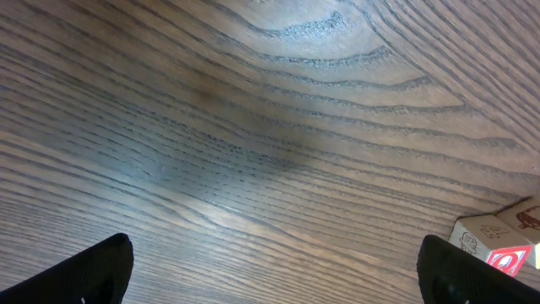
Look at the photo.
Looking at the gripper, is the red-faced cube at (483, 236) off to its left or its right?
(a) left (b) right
(b) right
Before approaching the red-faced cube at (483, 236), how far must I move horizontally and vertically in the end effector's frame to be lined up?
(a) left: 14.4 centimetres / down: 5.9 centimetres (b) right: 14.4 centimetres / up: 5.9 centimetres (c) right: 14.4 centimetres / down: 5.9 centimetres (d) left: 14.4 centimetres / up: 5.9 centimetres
(c) right: 14.4 centimetres / down: 5.9 centimetres
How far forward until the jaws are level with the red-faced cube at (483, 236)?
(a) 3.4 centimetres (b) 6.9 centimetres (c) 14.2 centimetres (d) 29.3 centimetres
(b) 6.9 centimetres
